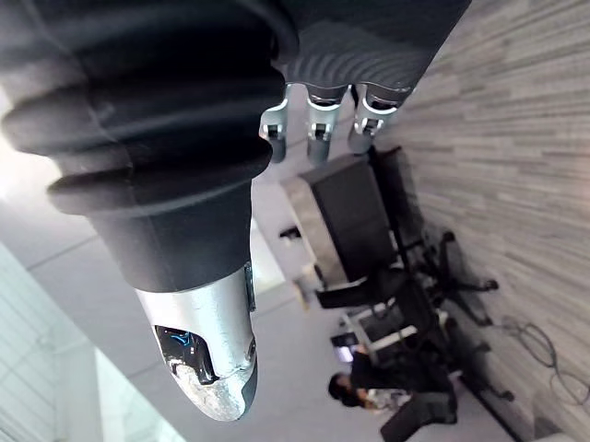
**Question:** So how far away from us is the point at (x=466, y=97) in this picture (millimetres)?
**Answer:** 1009 millimetres

**Question:** is the camera less than 1700 millimetres away from the point at (x=573, y=331)
**Answer:** Yes

**Question:** Is it the point at (x=503, y=282) or the point at (x=548, y=24) that's closer to the camera?
**Answer:** The point at (x=548, y=24)

**Question:** Depth to the point at (x=552, y=188), please. [millimetres]
**Answer:** 872 millimetres

**Question:** Compute the depth of the point at (x=128, y=64) in camera coordinates. [millimetres]
**Answer:** 37 millimetres

**Question:** distance from camera to the point at (x=98, y=180) (millimetres)?
**Answer:** 46 millimetres

**Question:** Not the pixel distance, the real one: how far is the point at (x=548, y=24) from the point at (x=98, y=180) (millimetres)?
**Answer:** 1024 millimetres

